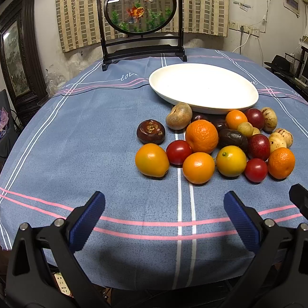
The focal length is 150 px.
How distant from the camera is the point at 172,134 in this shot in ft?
0.737

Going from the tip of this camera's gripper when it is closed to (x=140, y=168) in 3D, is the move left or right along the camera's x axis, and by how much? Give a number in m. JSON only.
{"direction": "left", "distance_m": 0.024}

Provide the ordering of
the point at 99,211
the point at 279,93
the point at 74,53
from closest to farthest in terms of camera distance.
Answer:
the point at 99,211 → the point at 279,93 → the point at 74,53

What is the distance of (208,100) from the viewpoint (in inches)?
10.79

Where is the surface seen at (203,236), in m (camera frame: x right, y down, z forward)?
(0.044, 0.076, 0.113)

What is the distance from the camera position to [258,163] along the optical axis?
14.4cm

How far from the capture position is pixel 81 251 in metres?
0.113

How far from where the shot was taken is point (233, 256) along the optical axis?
3.73 inches

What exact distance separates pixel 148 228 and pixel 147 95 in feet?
0.880

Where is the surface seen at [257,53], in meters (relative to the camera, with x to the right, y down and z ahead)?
(0.986, -0.989, 0.890)

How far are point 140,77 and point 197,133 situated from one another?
11.27 inches

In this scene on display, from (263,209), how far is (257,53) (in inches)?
61.75

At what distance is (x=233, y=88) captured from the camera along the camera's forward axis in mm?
307

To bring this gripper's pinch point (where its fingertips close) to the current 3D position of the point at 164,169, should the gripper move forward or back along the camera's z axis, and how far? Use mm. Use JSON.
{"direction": "forward", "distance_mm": 31}

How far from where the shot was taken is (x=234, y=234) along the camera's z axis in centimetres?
10.8

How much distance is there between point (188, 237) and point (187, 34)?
136.4 centimetres

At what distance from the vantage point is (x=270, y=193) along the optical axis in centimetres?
13.5

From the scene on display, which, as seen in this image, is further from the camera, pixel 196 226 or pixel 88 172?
pixel 88 172

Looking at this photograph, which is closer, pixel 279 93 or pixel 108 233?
pixel 108 233

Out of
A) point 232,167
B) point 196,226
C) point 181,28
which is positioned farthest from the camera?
point 181,28

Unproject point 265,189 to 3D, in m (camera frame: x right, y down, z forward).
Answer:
(0.140, 0.047, 0.140)

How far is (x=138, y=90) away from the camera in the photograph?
1.075 feet

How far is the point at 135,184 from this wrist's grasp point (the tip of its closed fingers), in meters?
0.050

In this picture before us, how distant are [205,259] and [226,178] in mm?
101

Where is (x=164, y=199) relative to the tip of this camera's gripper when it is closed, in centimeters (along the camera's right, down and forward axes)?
(0.2, 1.7, 2.0)

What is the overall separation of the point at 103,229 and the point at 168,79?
0.355 m

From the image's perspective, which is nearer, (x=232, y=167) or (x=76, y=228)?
(x=76, y=228)
